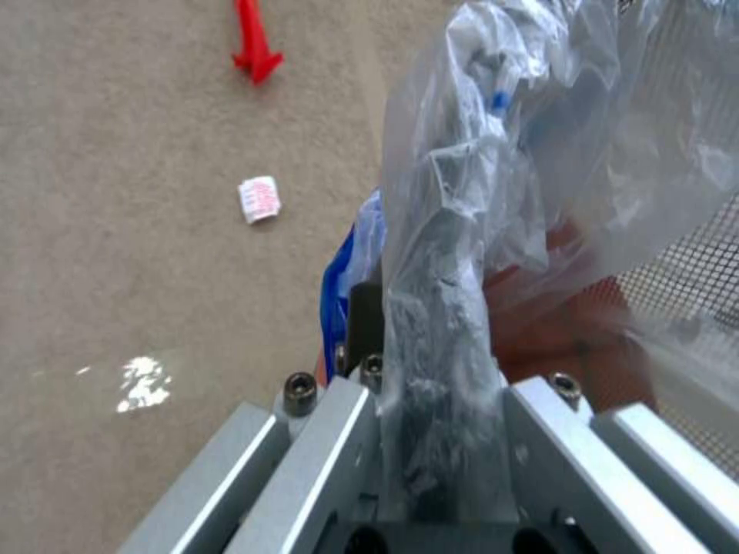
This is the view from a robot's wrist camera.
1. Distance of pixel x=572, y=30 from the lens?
approx. 4.9 in
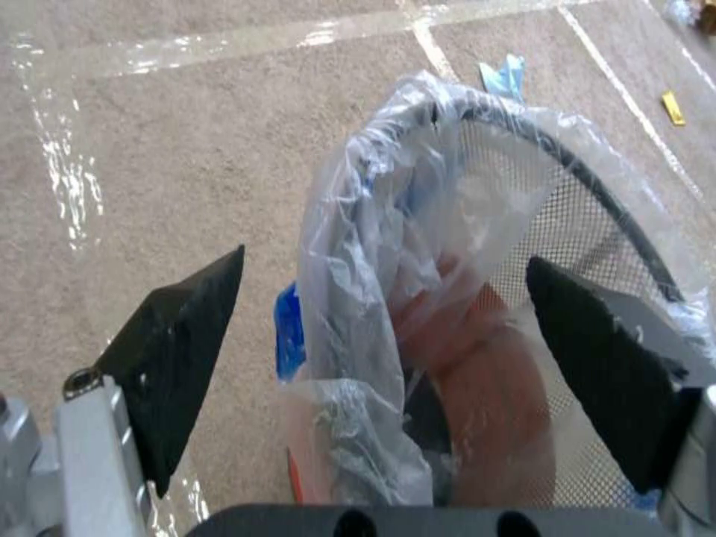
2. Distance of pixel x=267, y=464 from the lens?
approx. 14.0 in
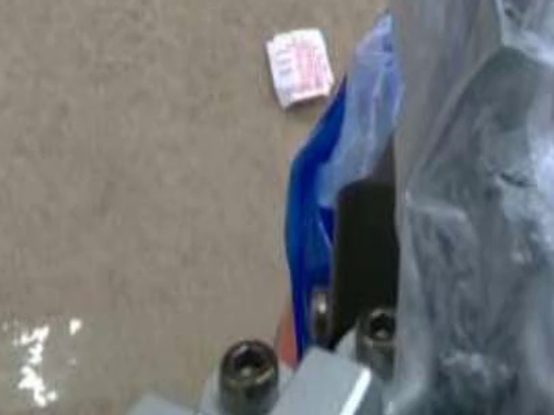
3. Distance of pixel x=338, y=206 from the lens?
approx. 4.9 in
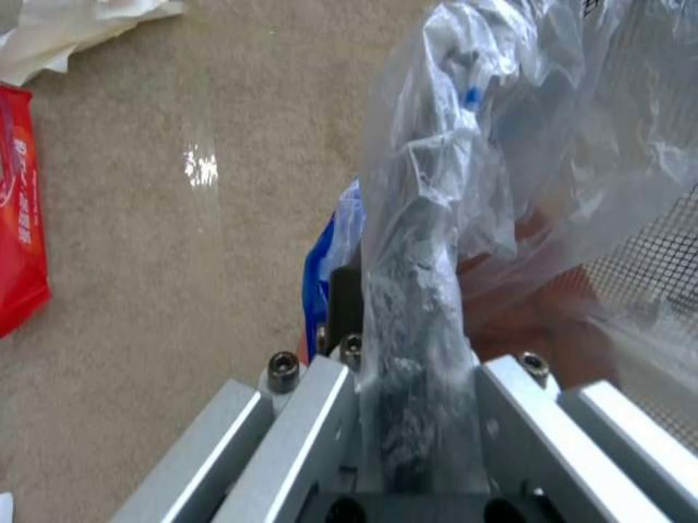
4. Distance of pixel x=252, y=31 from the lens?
approx. 24.0 in
